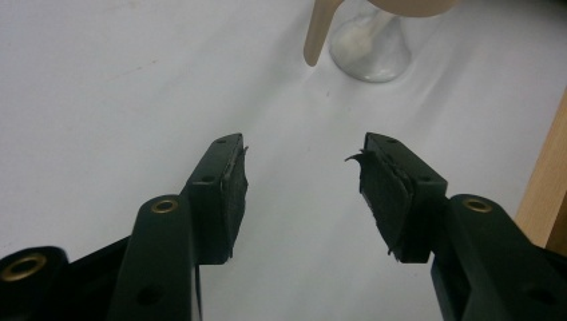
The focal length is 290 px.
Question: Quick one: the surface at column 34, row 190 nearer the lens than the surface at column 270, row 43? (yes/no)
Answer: Yes

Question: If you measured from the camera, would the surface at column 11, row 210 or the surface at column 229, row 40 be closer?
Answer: The surface at column 11, row 210

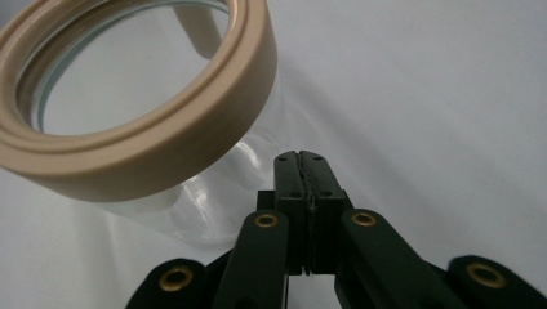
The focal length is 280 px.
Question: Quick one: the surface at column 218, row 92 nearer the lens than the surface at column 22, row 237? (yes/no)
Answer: Yes

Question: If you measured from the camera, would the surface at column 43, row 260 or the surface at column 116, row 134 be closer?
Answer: The surface at column 116, row 134

